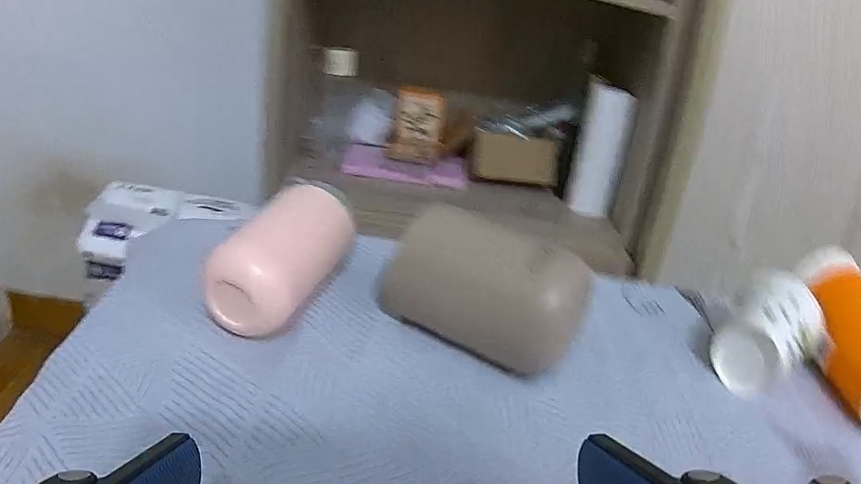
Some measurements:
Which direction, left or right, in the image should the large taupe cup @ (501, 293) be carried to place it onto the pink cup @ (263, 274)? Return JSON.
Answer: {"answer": "left"}
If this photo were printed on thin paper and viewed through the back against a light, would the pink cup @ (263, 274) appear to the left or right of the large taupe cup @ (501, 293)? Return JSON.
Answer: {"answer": "right"}
